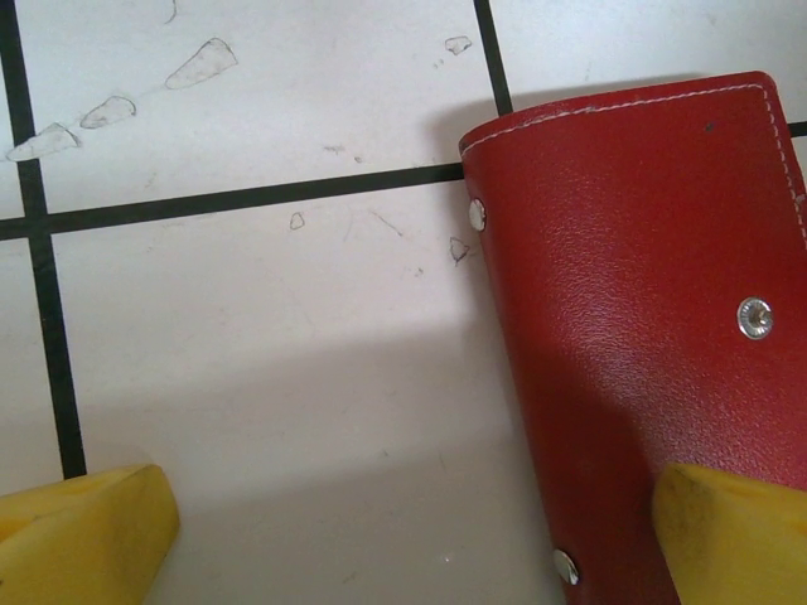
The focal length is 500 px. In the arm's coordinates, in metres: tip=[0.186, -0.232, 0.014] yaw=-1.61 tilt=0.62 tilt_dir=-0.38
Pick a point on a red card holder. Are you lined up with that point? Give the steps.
Red card holder: at (639, 208)
Where the gripper would land, going straight down: (398, 477)
Error right in the image: about 0.045 m
Error up in the image: about 0.053 m
Image right, in the arm's axes = (cos(yaw), sin(yaw)) = (cos(-1.61), sin(-1.61)) = (-0.039, -0.999)
Image up, in the arm's axes = (-sin(yaw), cos(yaw)) = (0.999, -0.039)
Move = error right * image right + error up * image up = 0.045 * (-0.039, -0.999) + 0.053 * (0.999, -0.039) = (0.051, -0.047) m
New position = tip + move = (0.186, -0.232) + (0.051, -0.047) = (0.237, -0.279) m
Length of the move = sqrt(0.051^2 + (-0.047)^2) = 0.069 m
Lined up (within 0.02 m)? 0.069 >= 0.02, so no
